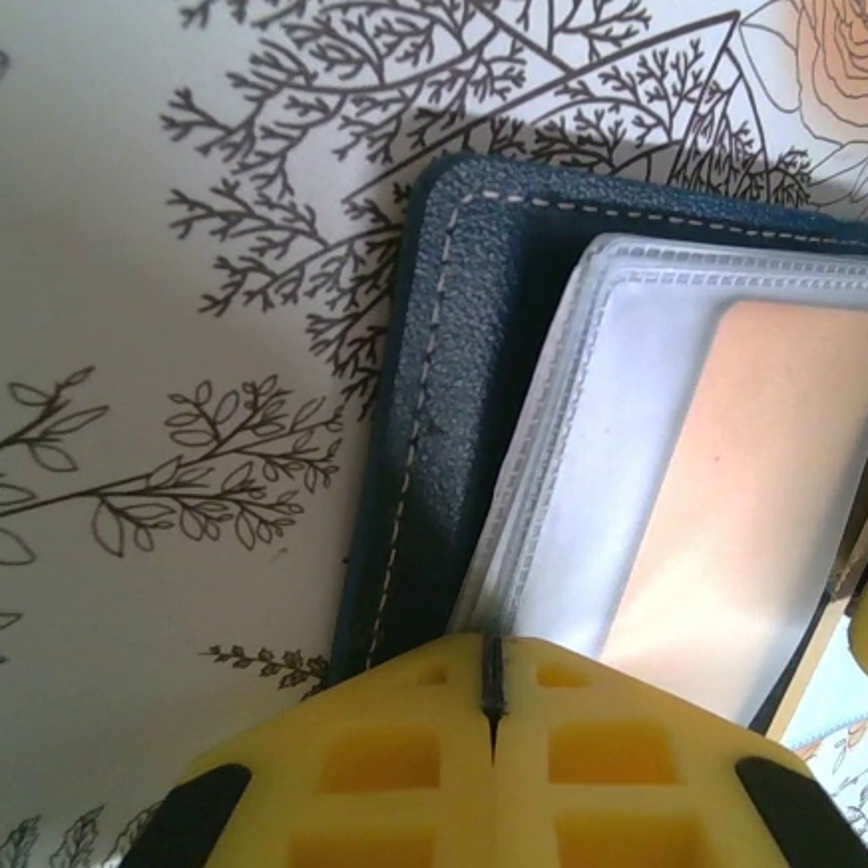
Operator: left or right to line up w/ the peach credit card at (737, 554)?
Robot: right
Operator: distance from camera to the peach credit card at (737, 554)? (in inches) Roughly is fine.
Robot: 4
